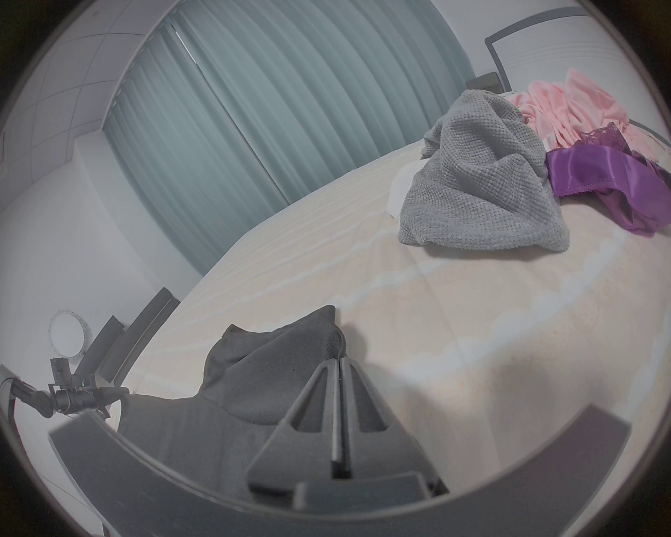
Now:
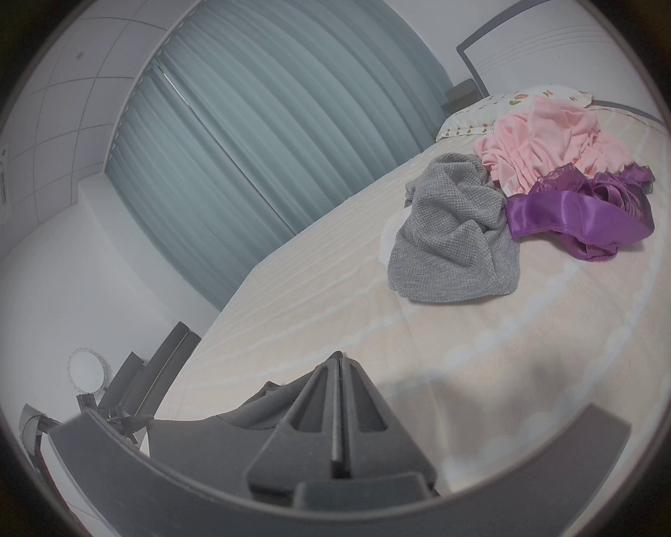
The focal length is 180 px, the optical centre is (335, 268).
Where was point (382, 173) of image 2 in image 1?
[390, 150]
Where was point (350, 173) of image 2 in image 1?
[356, 148]
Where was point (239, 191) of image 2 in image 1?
[237, 154]
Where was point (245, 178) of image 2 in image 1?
[245, 141]
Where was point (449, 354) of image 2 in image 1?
[497, 322]
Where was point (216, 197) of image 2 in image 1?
[213, 159]
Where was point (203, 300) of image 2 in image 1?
[190, 267]
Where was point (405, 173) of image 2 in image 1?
[417, 146]
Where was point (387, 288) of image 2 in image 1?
[396, 240]
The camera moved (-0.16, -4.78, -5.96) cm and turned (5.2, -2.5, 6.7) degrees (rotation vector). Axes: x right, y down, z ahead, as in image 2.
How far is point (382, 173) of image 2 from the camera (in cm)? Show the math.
Match in image 1: (390, 150)
Lens distortion: too large to triangulate
Depth by eye ≈ 122.0 cm
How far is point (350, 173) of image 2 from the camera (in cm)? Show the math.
Match in image 1: (356, 148)
Lens distortion: too large to triangulate
Depth by eye ≈ 124.0 cm
